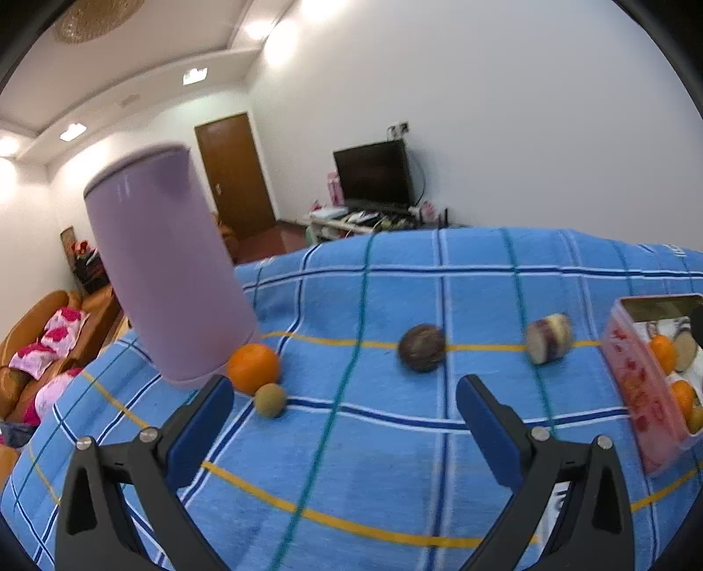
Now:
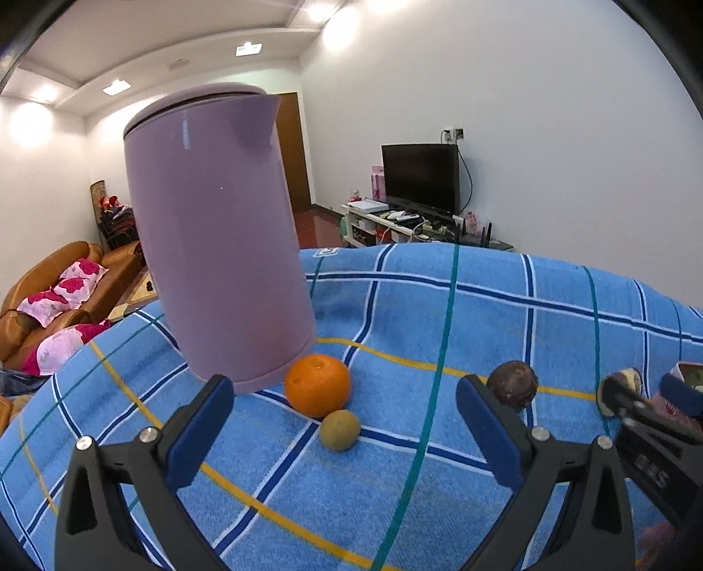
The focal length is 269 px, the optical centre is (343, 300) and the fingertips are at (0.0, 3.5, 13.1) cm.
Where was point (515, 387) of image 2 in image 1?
[421, 347]
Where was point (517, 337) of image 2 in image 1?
[430, 304]
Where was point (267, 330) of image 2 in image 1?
[212, 332]
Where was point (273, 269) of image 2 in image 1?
[207, 284]
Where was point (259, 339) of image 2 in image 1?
[207, 340]
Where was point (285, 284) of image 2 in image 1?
[220, 294]
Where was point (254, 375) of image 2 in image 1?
[208, 370]
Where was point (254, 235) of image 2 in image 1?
[188, 260]
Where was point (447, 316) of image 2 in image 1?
[362, 297]
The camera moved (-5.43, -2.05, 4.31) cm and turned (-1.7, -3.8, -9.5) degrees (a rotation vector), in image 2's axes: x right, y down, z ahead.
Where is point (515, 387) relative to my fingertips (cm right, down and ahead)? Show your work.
Match in image 1: (421, 347)
Lens distortion: too large to triangulate
Depth by eye ≈ 15.4 cm
Right of the camera ≈ 12.1 cm
Down from the camera ≈ 6.1 cm
From the fingertips = (right, down, depth) - fingertips = (12.1, 6.1, 15.4) - (0.0, 3.5, 13.1) = (12.1, 2.6, 2.3) cm
Between the fingers? no
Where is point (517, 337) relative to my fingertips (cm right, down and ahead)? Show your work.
Match in image 1: (430, 304)
Lens distortion: too large to triangulate
Depth by eye ≈ 19.9 cm
Right of the camera ≈ 15.3 cm
Down from the camera ≈ 3.3 cm
From the fingertips = (right, down, depth) - fingertips = (15.3, 3.3, 19.9) - (0.0, 3.5, 13.1) = (15.3, -0.2, 6.8) cm
Between the fingers? no
